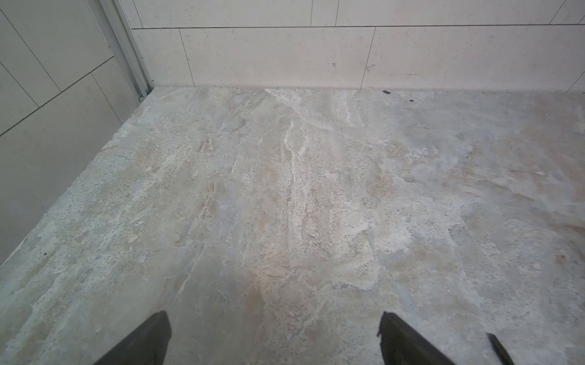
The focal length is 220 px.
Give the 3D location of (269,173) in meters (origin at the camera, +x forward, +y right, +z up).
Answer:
(0.245, -0.027, 0.008)

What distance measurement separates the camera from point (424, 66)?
0.38m

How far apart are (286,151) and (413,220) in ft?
0.49

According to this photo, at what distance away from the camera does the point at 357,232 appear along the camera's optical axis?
0.20 metres

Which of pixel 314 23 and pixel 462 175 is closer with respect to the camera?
pixel 462 175

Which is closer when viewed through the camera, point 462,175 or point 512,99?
point 462,175

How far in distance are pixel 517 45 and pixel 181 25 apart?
50.5 cm

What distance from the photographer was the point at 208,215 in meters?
0.21

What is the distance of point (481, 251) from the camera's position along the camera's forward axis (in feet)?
0.63

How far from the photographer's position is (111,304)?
154 millimetres

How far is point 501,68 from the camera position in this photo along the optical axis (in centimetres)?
38.1

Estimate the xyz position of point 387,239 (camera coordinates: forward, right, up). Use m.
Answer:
(0.197, 0.081, -0.047)

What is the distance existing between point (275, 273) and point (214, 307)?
0.166 ft

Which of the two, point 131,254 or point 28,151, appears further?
point 28,151

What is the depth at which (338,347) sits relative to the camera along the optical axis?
5.69 inches

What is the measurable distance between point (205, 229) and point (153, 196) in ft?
0.24

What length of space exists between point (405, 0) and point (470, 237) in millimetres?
304

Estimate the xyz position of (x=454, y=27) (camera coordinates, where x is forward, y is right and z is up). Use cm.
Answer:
(34.6, 23.1, 20.8)

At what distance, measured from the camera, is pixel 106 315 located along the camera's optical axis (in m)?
0.15

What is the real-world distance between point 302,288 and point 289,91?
0.963ft

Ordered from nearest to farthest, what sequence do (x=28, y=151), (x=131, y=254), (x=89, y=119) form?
(x=131, y=254), (x=28, y=151), (x=89, y=119)

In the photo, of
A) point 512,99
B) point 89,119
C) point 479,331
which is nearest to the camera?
point 479,331

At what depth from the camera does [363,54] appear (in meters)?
0.37
